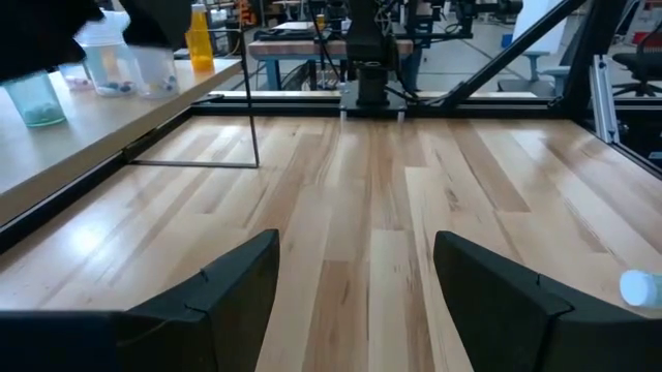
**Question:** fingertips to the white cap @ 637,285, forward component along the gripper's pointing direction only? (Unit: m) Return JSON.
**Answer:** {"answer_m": 0.115}

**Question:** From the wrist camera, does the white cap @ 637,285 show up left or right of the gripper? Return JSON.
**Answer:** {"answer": "right"}

